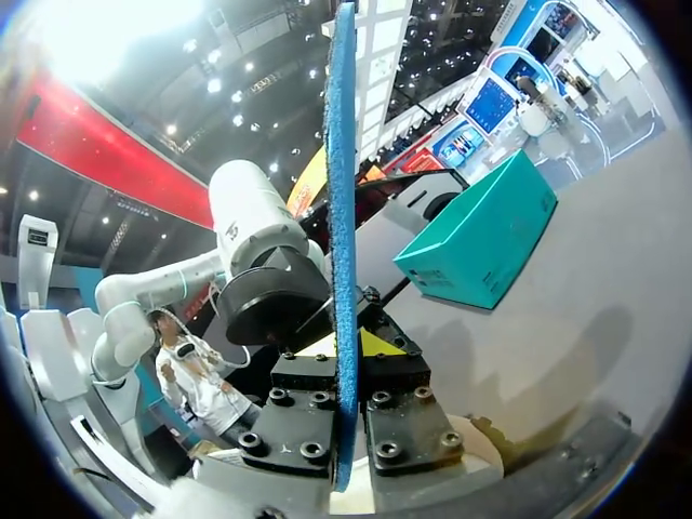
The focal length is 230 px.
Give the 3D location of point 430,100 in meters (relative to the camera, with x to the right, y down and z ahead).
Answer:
(2.880, -5.399, 6.655)

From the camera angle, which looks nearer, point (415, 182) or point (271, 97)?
point (415, 182)

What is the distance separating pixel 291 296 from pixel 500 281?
32.1 cm

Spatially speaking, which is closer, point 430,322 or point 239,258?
point 239,258

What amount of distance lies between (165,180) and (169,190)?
299 millimetres

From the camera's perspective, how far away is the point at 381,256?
2.66 m

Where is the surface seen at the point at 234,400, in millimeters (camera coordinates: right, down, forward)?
(-719, 929, 1048)

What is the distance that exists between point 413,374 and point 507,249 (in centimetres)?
34.1

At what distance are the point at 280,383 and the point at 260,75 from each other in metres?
6.13

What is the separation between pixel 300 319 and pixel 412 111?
8694 millimetres

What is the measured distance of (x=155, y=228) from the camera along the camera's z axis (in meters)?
4.53

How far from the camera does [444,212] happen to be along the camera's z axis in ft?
2.27

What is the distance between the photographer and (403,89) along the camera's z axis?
21.626 feet

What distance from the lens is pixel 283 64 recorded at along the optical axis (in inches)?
160.05

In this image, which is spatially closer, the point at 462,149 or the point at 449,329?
the point at 449,329

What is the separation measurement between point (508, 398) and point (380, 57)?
7544 mm

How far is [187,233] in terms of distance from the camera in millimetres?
5314

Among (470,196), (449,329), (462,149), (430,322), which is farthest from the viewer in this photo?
(462,149)

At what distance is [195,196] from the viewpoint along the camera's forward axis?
15.767 feet

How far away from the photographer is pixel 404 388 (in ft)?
0.23

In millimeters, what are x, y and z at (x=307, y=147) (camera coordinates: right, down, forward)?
(-1378, -3232, 6694)

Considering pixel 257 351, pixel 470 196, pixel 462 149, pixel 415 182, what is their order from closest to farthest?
pixel 470 196
pixel 257 351
pixel 415 182
pixel 462 149

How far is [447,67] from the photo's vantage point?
6.05 m
